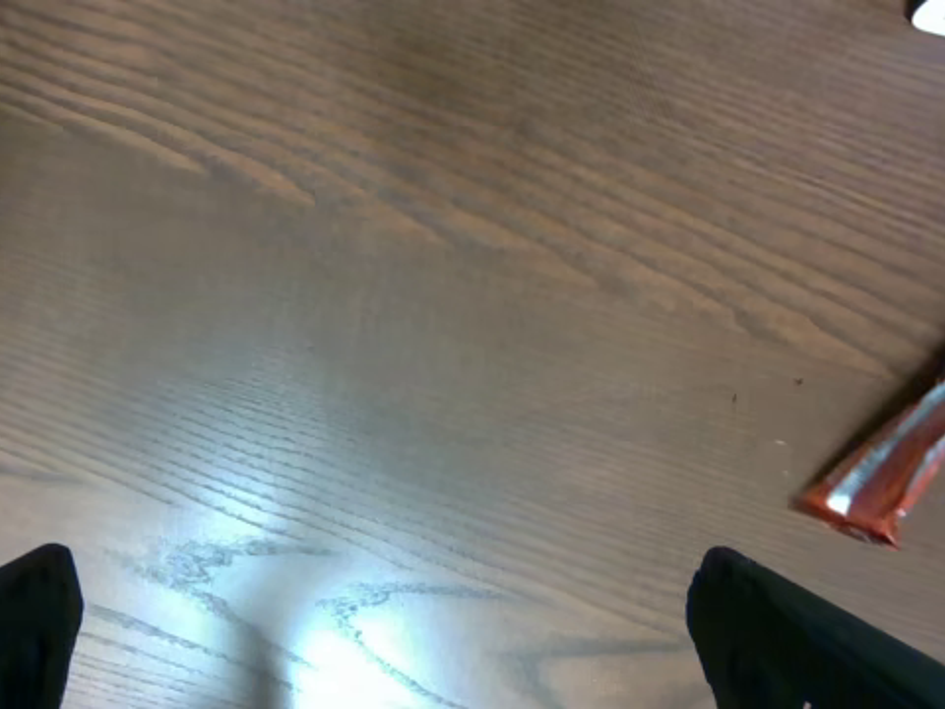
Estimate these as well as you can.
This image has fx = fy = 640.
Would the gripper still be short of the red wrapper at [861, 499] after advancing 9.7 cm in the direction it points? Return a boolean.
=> True
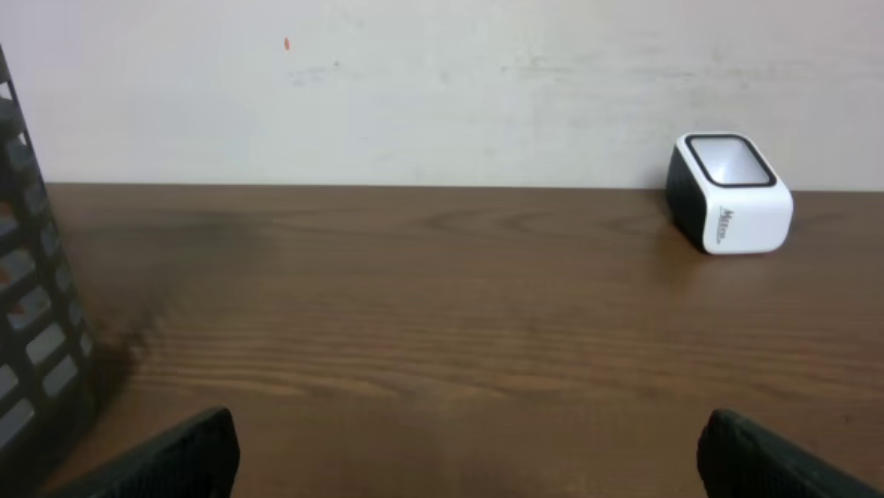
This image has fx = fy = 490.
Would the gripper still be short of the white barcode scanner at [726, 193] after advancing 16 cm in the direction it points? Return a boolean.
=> True
